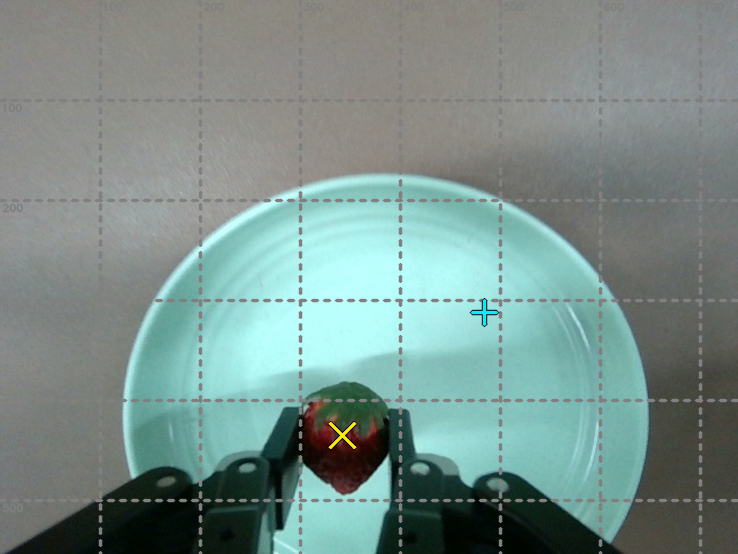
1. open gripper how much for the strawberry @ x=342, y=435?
2.8 cm
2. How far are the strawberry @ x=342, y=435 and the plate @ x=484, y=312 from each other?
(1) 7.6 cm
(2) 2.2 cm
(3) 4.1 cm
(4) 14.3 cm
(1)
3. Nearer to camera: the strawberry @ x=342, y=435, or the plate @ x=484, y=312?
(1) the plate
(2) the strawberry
(2)
